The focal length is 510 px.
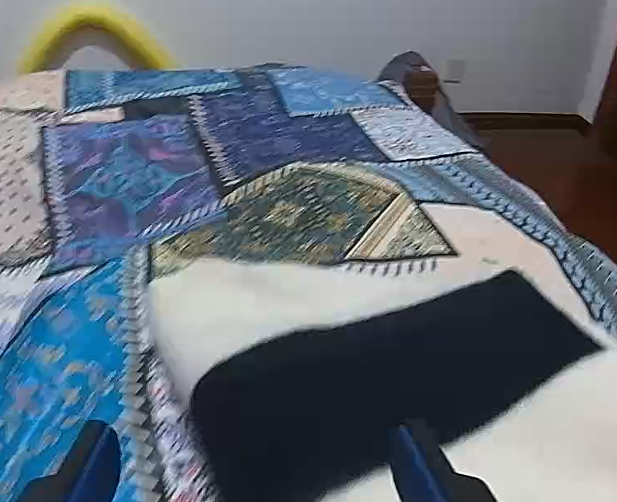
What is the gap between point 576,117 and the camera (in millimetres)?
2200

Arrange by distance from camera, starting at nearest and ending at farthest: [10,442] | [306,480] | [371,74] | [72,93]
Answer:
1. [306,480]
2. [10,442]
3. [72,93]
4. [371,74]

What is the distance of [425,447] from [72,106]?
660mm

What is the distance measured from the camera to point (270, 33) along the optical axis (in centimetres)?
144.8

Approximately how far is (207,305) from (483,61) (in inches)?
73.73

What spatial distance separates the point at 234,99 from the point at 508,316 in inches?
20.94

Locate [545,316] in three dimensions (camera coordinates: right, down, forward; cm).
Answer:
(12.7, 3.2, 24.8)

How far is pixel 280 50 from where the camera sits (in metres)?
1.496

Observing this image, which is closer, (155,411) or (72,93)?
(155,411)

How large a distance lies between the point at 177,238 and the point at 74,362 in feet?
0.489

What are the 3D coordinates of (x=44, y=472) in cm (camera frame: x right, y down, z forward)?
(-15.0, 12.6, 24.1)

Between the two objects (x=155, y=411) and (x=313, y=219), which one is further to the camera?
(x=313, y=219)

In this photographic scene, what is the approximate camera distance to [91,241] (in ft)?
1.470

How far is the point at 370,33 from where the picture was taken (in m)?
1.576

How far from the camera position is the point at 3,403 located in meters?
0.272

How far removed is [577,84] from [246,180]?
7.281 feet

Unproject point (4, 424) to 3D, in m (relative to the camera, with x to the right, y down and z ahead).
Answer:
(-0.189, 0.106, 0.261)

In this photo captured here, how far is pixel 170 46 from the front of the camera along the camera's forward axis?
1346 millimetres

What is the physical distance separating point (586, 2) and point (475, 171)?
1911mm

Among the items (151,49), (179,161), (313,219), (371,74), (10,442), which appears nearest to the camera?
(10,442)

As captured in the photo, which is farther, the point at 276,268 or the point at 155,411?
the point at 276,268

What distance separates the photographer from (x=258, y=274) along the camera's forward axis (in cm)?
31.9

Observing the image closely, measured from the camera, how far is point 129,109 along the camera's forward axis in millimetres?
630
